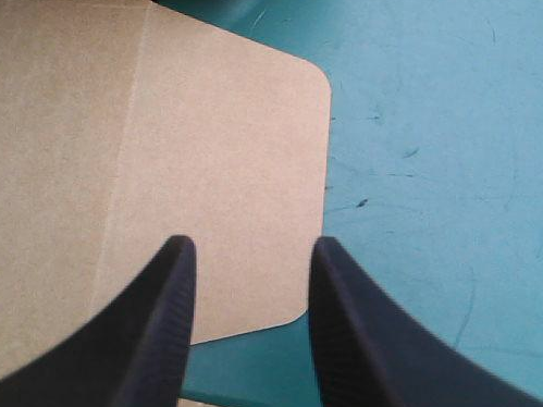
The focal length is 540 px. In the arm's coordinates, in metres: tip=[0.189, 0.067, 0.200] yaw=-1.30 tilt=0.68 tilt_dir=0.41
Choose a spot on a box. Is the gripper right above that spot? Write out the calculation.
Box: pixel (7, 114)
Spot straight below the gripper: (275, 292)
Gap right in the image ≈ -0.135 m
Gap up in the image ≈ 0.083 m
Image right, in the arm's axes = (cos(yaw), sin(yaw)) = (cos(-1.30), sin(-1.30)) = (0.267, -0.964)
Image up, in the arm's axes = (-sin(yaw), cos(yaw)) = (0.964, 0.267)
Move = gap right × image right + gap up × image up = -0.135 × (0.267, -0.964) + 0.083 × (0.964, 0.267) = (0.044, 0.152) m
New position = tip + move = (0.189, 0.067) + (0.044, 0.152) = (0.233, 0.219) m
Distance to move = √(0.044² + 0.152²) = 0.158 m
Lined up (within 0.02 m)? 0.158 ≥ 0.02, so no
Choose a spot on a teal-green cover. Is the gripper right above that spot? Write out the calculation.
Teal-green cover: pixel (442, 61)
Spot straight below the gripper: (275, 292)
Gap right in the image ≈ 0.080 m
Gap up in the image ≈ 0.110 m
Image right, in the arm's axes = (cos(yaw), sin(yaw)) = (cos(-1.30), sin(-1.30)) = (0.267, -0.964)
Image up, in the arm's axes = (-sin(yaw), cos(yaw)) = (0.964, 0.267)
Move = gap right × image right + gap up × image up = 0.080 × (0.267, -0.964) + 0.110 × (0.964, 0.267) = (0.127, -0.048) m
New position = tip + move = (0.189, 0.067) + (0.127, -0.048) = (0.316, 0.019) m
Distance to move = √(0.127² + (-0.048)²) = 0.136 m
Lined up (within 0.02 m)? 0.136 ≥ 0.02, so no
